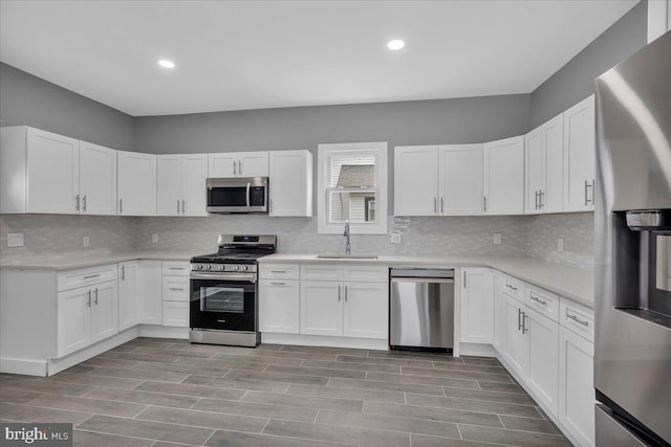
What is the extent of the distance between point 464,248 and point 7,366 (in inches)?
180

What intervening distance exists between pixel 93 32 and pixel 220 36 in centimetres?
96

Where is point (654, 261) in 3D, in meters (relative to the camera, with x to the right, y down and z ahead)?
(0.95, 0.11, 1.00)

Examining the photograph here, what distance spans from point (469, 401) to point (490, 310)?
105cm

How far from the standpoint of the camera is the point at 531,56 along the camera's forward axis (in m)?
2.97

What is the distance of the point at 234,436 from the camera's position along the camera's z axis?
2.08 m

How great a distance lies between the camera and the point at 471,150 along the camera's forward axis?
3662mm

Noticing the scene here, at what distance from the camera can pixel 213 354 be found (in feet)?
11.2

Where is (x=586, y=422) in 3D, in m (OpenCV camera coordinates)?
(1.31, 1.04, 1.77)

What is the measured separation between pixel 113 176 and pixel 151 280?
49.5 inches

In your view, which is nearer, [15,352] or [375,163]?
[15,352]

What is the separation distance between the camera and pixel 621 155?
1019 millimetres

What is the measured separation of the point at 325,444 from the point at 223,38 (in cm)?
297

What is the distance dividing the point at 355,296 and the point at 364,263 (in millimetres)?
368

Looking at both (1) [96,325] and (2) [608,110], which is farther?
(1) [96,325]

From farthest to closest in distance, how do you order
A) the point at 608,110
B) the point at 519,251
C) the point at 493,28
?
1. the point at 519,251
2. the point at 493,28
3. the point at 608,110

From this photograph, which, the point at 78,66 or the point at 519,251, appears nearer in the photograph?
the point at 78,66

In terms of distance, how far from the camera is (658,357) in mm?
900

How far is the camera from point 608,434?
112 centimetres

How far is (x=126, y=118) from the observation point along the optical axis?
178 inches

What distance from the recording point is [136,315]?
3832 mm

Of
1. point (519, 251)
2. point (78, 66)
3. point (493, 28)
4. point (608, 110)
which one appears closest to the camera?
point (608, 110)

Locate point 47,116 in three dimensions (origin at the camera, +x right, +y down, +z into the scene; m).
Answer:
(-2.94, -1.09, 3.46)
